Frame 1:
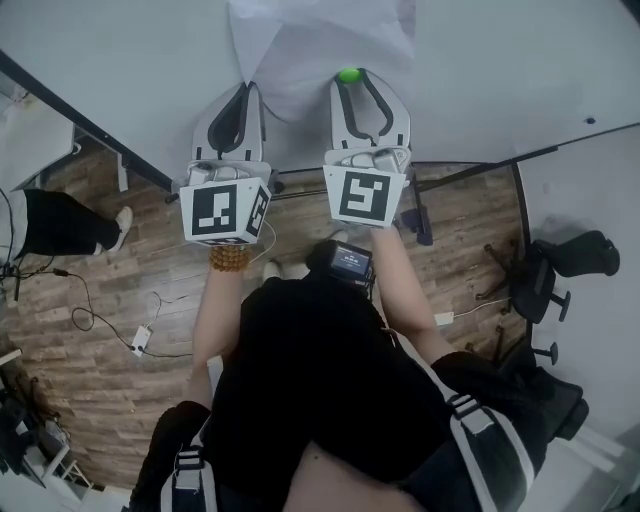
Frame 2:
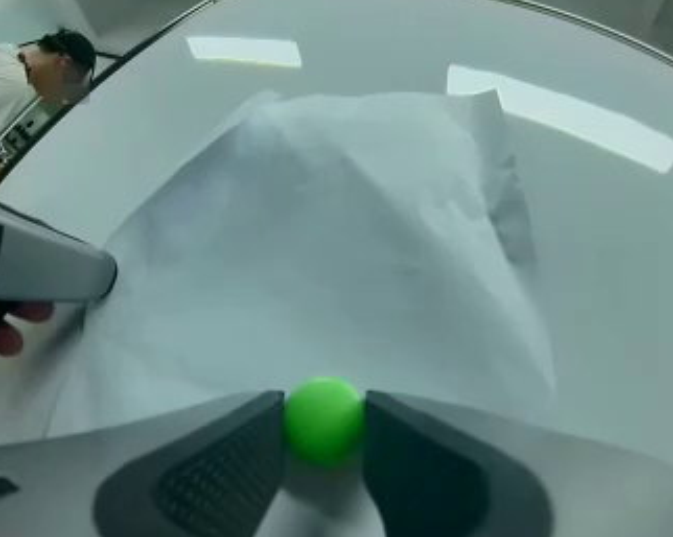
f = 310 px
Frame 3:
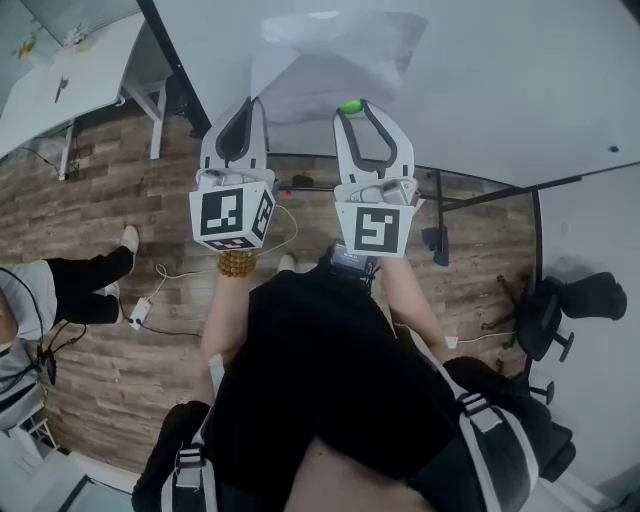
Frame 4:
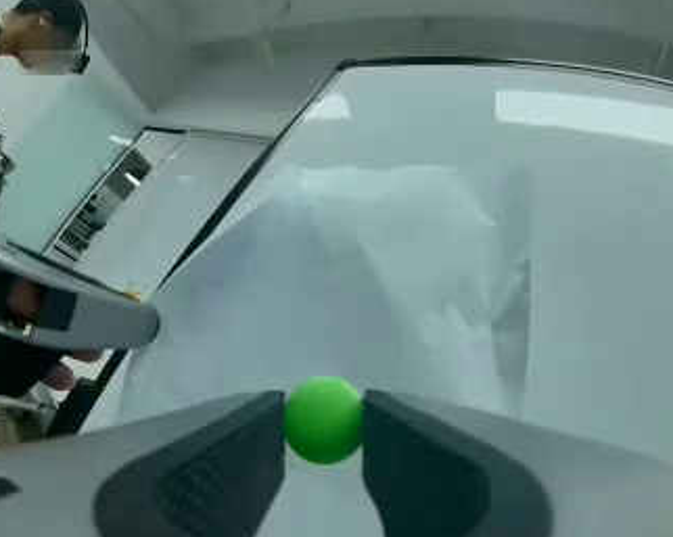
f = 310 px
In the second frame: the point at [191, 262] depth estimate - 136 millimetres
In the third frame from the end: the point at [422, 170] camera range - 141 millimetres
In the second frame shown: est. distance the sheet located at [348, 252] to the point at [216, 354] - 68 millimetres
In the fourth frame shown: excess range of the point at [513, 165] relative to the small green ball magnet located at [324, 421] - 142 millimetres
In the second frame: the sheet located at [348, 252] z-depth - 130 millimetres
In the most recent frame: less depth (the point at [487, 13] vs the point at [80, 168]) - the point at [487, 13]
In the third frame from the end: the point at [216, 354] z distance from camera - 121 millimetres
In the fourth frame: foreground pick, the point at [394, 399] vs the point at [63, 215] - the point at [394, 399]
